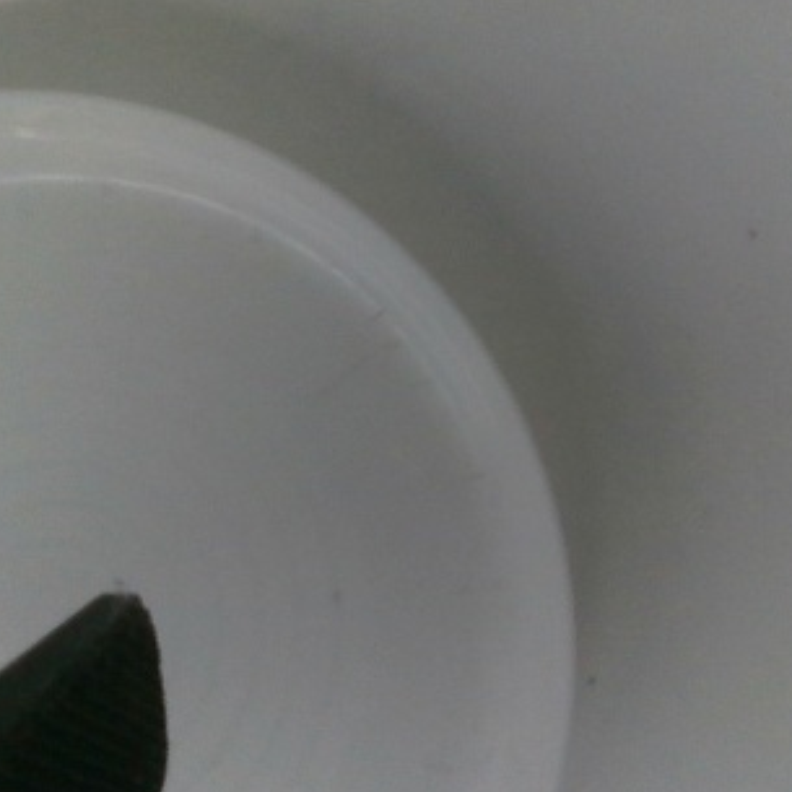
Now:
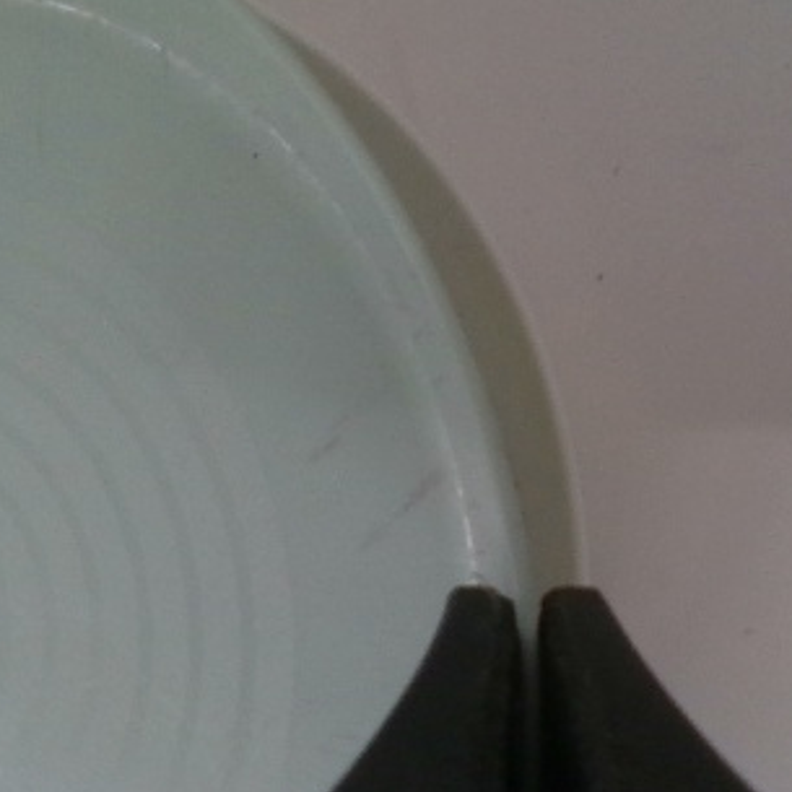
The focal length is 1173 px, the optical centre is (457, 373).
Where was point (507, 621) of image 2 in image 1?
on the gripper
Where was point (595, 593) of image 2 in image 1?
on the gripper
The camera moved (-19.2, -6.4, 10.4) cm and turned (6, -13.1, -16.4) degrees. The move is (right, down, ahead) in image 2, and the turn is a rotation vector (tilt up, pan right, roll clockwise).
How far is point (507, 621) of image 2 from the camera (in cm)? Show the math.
Match in image 1: it moves with the camera, so can't triangulate
Estimated depth ≈ 11.0 cm
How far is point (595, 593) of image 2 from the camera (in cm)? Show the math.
Match in image 1: it moves with the camera, so can't triangulate
Estimated depth ≈ 11.6 cm
